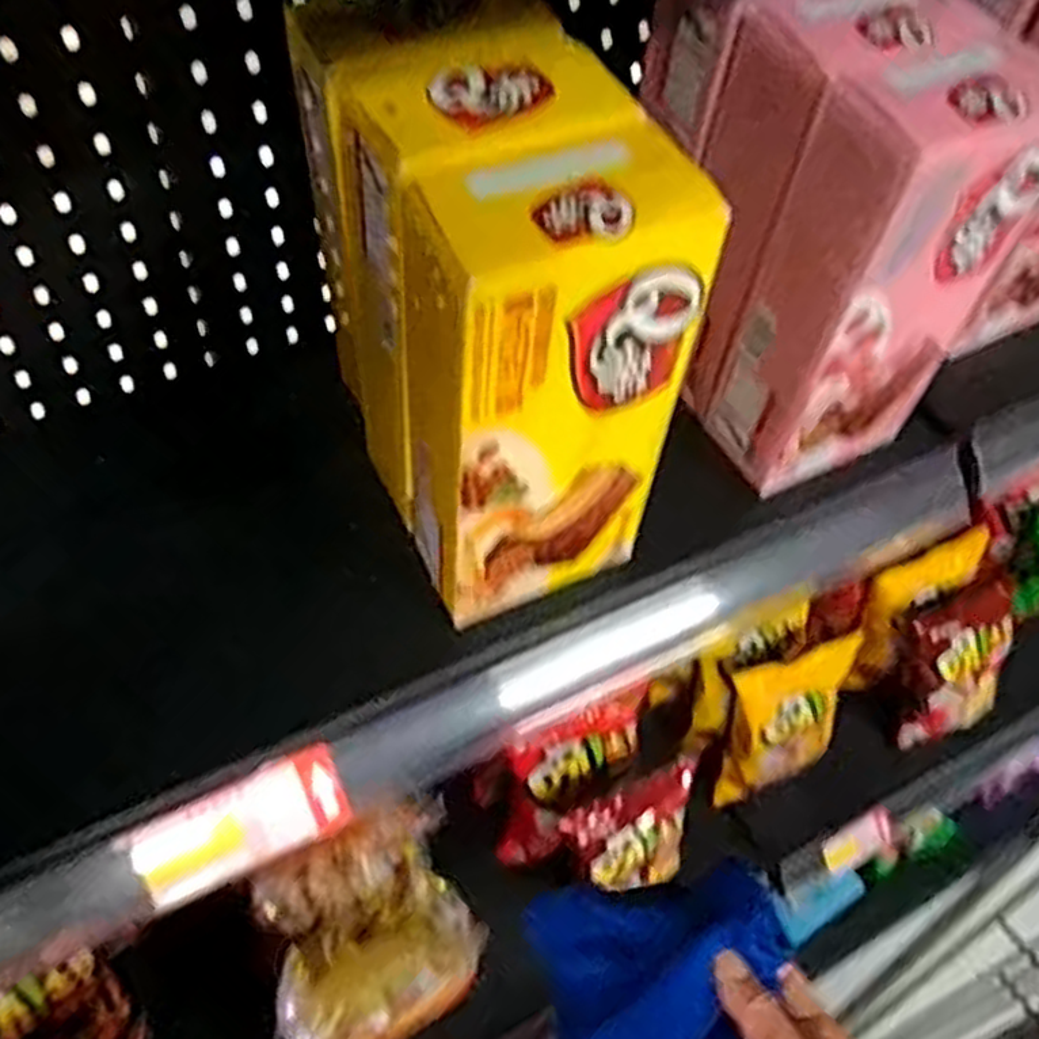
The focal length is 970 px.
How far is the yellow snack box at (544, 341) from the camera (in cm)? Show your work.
Opposite edges: (560, 144), (580, 580)
Physical span: about 19.5 cm
Span in the image = sqrt((580 - 560)^2 + (580 - 144)^2) = 436 px
Distance = focal length * physical span / span in the image = 970 * 19.5 / 436 = 43.4 cm
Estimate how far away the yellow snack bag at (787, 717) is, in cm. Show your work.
Opposite edges: (859, 629), (716, 807)
Physical span: about 24.3 cm
Span in the image = sqrt((859 - 716)^2 + (807 - 629)^2) = 228 px
Distance = focal length * physical span / span in the image = 970 * 24.3 / 228 = 103.4 cm
